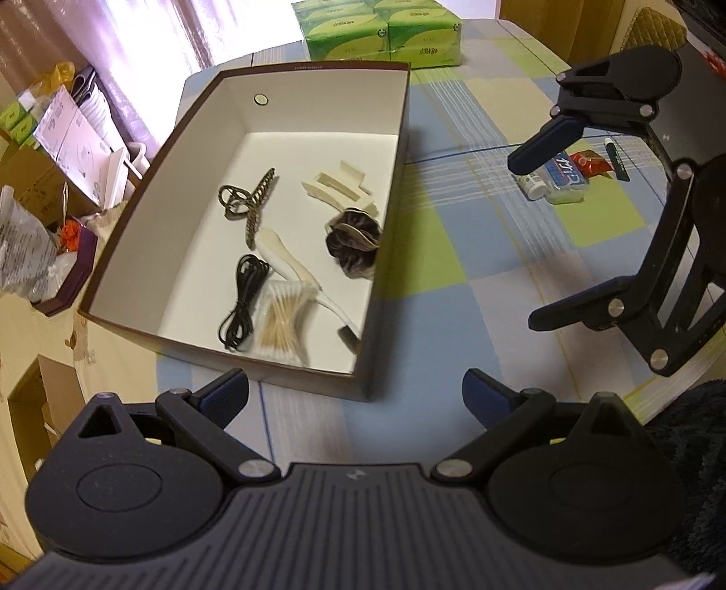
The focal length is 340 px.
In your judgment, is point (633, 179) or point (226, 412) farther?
point (633, 179)

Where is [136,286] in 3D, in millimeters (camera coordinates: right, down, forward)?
(-221, -5, 287)

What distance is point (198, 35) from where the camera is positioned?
1019 millimetres

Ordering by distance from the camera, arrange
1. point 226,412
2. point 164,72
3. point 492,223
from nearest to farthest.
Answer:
point 226,412, point 492,223, point 164,72

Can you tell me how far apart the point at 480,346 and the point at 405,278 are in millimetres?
98

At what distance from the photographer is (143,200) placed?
0.28 meters

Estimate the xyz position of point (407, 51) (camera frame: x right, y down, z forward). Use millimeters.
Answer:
(82, -393, 451)

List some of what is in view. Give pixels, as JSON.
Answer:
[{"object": "brown box", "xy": [377, 291]}]

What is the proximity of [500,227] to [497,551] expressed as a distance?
0.36 meters

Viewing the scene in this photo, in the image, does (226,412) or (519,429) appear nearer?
(519,429)

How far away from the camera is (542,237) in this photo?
13.34 inches

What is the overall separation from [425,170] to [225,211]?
0.25 m

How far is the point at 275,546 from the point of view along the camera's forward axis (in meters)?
0.04

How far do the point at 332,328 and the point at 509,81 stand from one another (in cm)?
51.7

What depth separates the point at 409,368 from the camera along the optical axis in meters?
0.30

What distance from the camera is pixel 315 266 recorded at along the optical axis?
0.35 meters

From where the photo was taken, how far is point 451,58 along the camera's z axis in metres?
0.47

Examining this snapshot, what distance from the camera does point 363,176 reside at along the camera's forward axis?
1.138ft
